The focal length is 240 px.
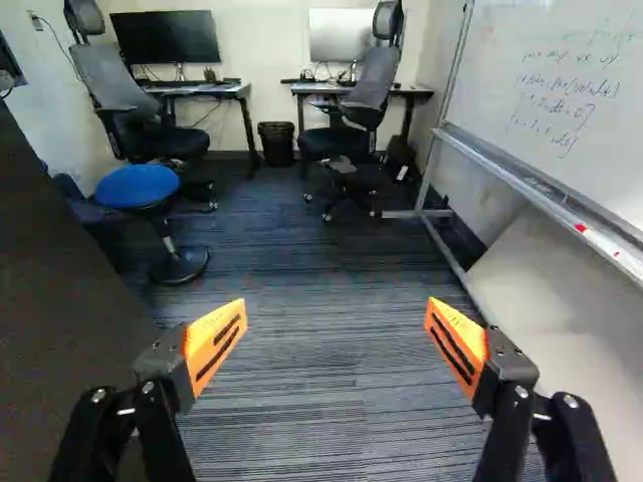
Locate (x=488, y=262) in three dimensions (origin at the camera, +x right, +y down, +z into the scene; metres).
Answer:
(0.827, 0.064, 1.242)

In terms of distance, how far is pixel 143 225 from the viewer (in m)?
1.790

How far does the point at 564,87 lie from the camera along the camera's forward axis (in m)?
0.692

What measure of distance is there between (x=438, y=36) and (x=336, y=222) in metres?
1.849

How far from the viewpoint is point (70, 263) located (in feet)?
1.887

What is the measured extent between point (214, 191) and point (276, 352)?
175.8cm

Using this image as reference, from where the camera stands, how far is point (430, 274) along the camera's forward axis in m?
1.436

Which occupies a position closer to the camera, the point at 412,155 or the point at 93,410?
the point at 93,410

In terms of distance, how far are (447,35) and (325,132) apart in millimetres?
1292

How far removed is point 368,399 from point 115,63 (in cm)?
251.6

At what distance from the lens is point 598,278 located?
29.58 inches

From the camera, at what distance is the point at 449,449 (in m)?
0.800

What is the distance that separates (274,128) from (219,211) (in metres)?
1.160

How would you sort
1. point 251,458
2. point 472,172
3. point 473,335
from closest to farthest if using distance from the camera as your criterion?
point 473,335 → point 251,458 → point 472,172

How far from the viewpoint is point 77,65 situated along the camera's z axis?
4.523 feet

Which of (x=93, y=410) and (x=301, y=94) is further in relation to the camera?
(x=301, y=94)

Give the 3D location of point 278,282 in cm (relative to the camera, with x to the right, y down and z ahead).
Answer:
(-29.3, 18.5, 137.4)

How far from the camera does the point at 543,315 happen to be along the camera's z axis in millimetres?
931

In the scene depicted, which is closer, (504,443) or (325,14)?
(504,443)

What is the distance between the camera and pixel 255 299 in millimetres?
1276

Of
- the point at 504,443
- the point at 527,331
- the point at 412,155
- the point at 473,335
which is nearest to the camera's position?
the point at 504,443

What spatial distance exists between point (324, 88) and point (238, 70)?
3.182 feet

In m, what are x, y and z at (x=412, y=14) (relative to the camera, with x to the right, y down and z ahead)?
(0.759, -2.168, 2.156)
